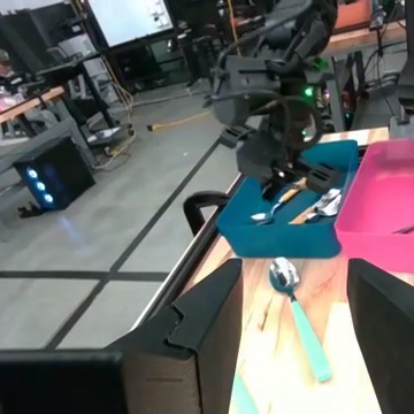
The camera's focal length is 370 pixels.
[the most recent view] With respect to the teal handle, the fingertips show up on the left side of the frame.
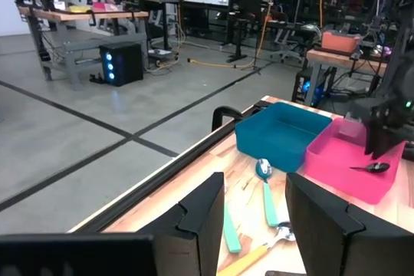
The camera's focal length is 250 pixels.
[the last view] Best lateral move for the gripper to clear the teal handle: left.
